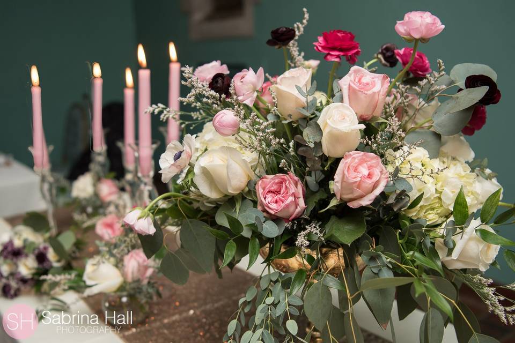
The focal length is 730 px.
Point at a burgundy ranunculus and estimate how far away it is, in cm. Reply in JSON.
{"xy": [338, 46], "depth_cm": 103.9}
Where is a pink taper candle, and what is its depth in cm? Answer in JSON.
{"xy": [144, 116], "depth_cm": 126.0}
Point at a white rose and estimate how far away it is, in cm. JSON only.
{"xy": [469, 250], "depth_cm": 96.9}
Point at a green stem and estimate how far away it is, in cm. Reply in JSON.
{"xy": [405, 67], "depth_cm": 105.9}
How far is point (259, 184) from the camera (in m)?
1.001
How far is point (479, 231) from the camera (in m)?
0.959
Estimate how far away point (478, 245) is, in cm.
96.9
